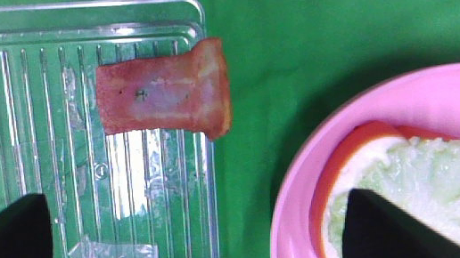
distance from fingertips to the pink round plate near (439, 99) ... 192mm
